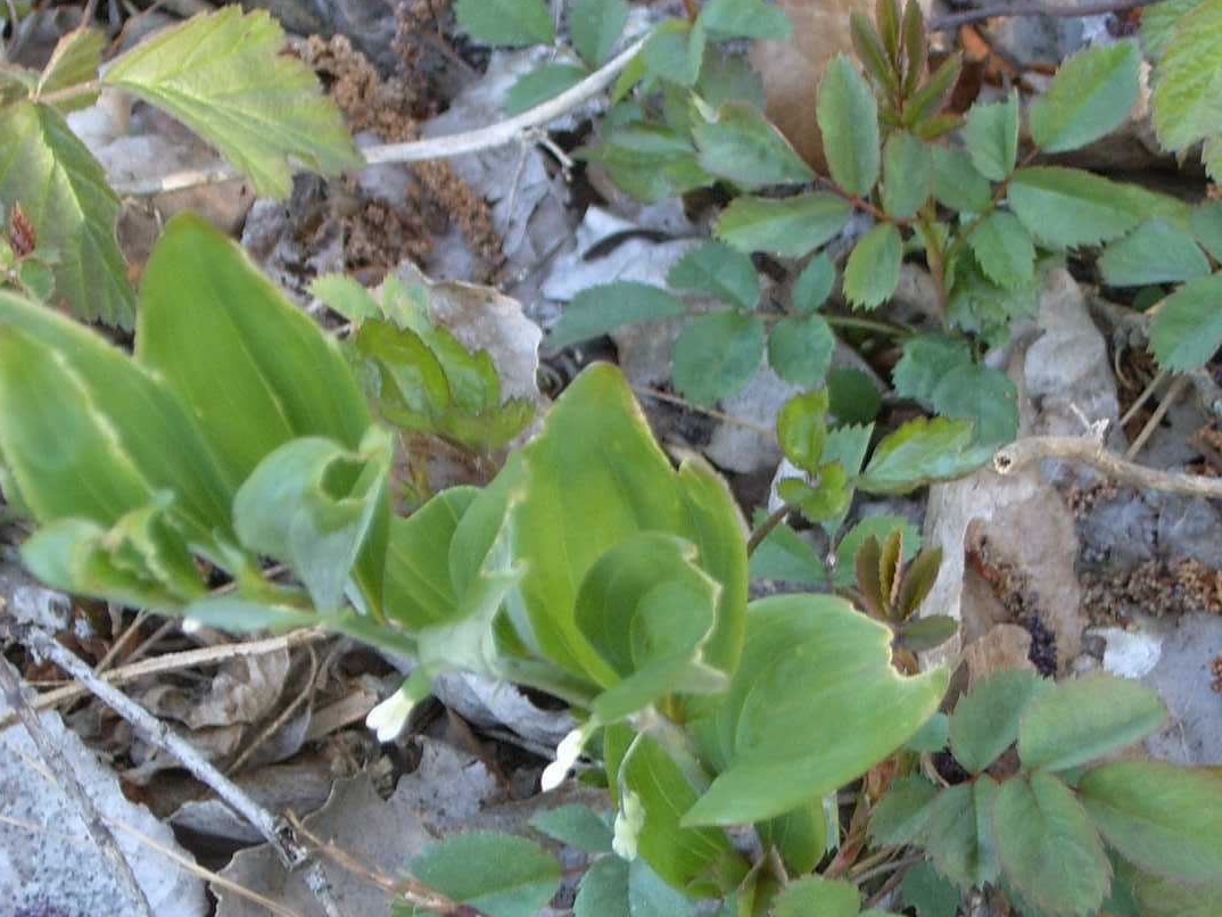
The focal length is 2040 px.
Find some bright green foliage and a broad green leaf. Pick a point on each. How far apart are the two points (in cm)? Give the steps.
Bright green foliage: pixel (241, 97), depth: about 54.9 cm
Broad green leaf: pixel (593, 510), depth: about 37.5 cm
Offset across the image: about 15.4 cm
Depth offset = 54.9 - 37.5 = 17.4 cm
Straight-line distance = sqrt(offset across the image^2 + depth offset^2) = sqrt(15.4^2 + 17.4^2) = 23.2 cm
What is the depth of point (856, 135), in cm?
51.5
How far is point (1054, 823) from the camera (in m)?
0.43
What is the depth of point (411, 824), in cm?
53.0
